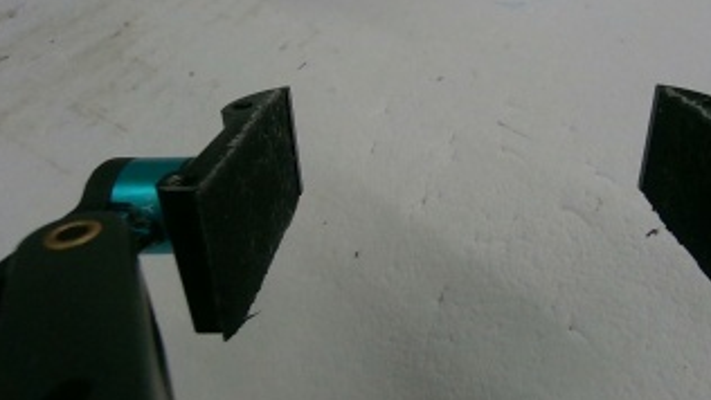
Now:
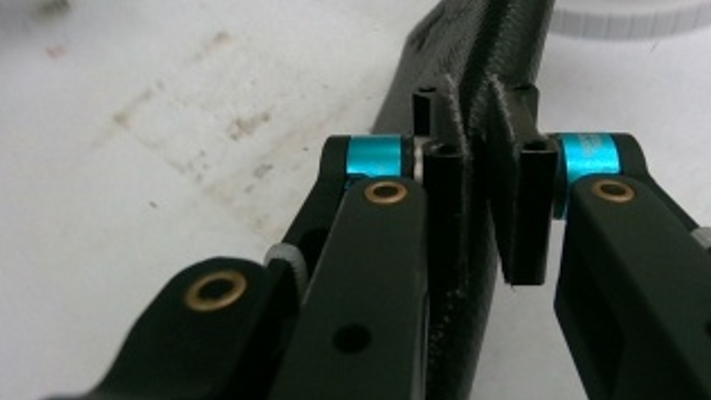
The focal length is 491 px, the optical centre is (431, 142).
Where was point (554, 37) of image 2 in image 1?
out of view
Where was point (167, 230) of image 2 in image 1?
out of view
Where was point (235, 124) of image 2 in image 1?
out of view
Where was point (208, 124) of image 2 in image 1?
out of view
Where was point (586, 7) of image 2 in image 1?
out of view
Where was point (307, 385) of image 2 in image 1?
on the gripper
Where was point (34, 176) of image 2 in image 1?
out of view
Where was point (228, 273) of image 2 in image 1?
on the gripper
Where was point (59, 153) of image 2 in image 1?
out of view
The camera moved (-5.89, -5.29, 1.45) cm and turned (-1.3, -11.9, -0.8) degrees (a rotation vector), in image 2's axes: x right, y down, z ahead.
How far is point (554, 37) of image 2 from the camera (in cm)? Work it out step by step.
Match in image 1: out of view, so can't triangulate
Estimated depth ≈ 23.7 cm
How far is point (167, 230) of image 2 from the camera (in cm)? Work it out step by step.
Match in image 1: out of view, so can't triangulate
Estimated depth ≈ 20.6 cm
